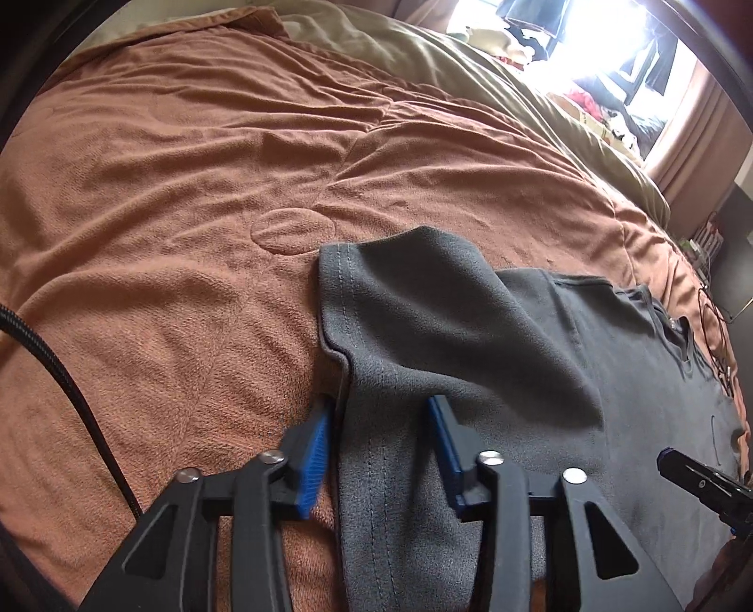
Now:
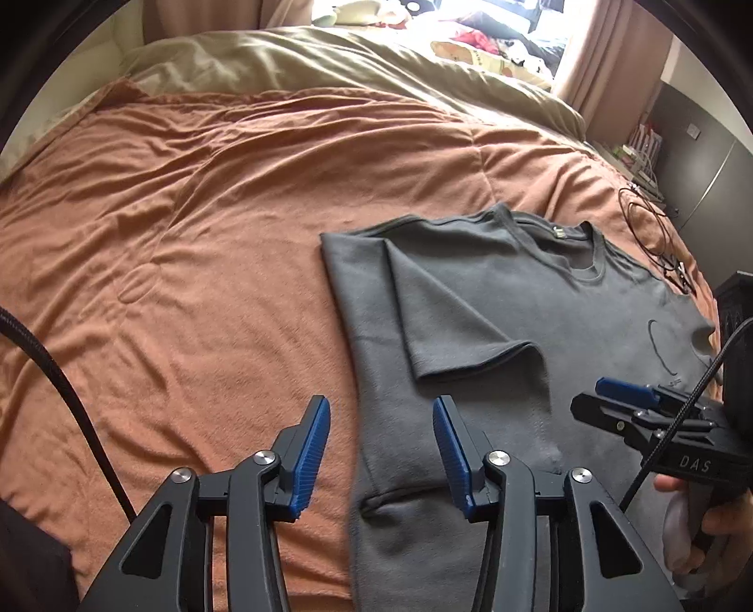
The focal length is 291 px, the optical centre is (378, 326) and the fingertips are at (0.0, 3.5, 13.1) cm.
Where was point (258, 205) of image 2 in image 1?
[460, 202]
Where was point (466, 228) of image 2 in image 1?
[631, 303]
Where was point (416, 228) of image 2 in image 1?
[606, 291]
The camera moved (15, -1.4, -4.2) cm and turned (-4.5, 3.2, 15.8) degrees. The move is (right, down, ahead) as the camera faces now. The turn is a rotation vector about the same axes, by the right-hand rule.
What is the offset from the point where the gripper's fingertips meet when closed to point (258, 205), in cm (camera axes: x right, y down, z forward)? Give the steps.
In image 1: (460, 202)
Lens distortion: too large to triangulate
Depth ≈ 26.7 cm
Right of the camera ≈ -12.6 cm
Down from the camera ≈ -12.6 cm
Offset = (right, down, depth) − fingertips = (-12.6, -12.6, 26.7) − (0.0, 3.5, 13.1) = (-12.6, -16.1, 13.6) cm
Is that point where the fingertips would close? no
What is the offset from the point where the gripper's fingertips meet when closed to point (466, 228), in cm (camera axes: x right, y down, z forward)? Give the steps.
In image 1: (631, 303)
Lens distortion: too large to triangulate
Depth ≈ 27.2 cm
Right of the camera ≈ 8.9 cm
Down from the camera ≈ -9.9 cm
Offset = (right, down, depth) − fingertips = (8.9, -9.9, 27.2) − (0.0, 3.5, 13.1) = (8.9, -13.4, 14.1) cm
Is that point where the fingertips would close? no
